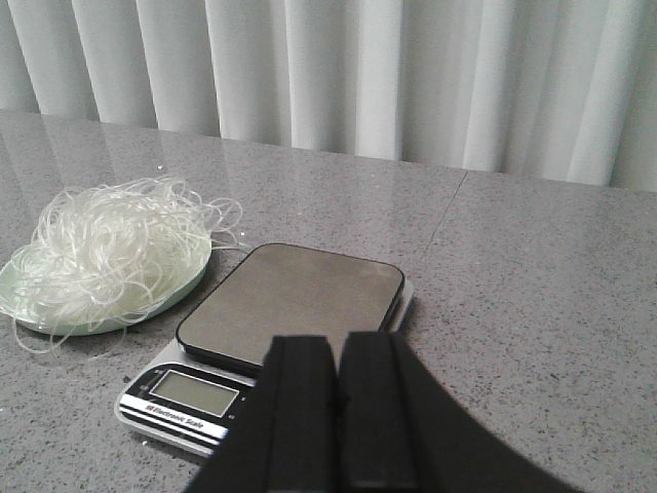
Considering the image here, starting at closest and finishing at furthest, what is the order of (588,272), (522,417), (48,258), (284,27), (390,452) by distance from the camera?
1. (390,452)
2. (522,417)
3. (48,258)
4. (588,272)
5. (284,27)

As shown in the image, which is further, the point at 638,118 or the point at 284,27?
the point at 284,27

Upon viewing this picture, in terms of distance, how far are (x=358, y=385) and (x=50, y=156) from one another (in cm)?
75.4

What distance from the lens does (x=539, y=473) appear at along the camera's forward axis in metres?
0.07

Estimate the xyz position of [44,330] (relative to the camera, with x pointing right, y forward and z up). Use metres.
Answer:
(-0.219, 0.398, -0.075)

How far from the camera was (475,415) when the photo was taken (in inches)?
13.04

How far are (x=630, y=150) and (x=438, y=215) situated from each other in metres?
0.27

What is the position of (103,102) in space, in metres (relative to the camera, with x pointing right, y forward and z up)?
(-0.392, 0.899, 0.234)

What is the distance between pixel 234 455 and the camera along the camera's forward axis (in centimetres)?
7.2

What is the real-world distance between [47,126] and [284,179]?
1.545 ft

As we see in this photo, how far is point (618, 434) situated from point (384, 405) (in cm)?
30.2

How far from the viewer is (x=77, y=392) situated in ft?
1.16

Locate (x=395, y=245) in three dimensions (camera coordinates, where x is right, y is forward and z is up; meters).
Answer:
(0.072, 0.515, -0.012)

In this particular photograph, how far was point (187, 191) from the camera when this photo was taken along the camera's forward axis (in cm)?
60.9

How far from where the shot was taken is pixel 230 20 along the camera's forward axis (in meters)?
0.74

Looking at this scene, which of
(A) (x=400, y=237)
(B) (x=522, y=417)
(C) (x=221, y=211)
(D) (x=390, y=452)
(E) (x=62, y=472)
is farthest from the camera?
(C) (x=221, y=211)

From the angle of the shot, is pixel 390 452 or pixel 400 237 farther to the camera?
pixel 400 237

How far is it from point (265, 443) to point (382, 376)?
0.03 metres

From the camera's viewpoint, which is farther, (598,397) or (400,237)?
(400,237)

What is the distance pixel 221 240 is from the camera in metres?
0.53

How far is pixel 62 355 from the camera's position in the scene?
38.6cm

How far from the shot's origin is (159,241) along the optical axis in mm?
426
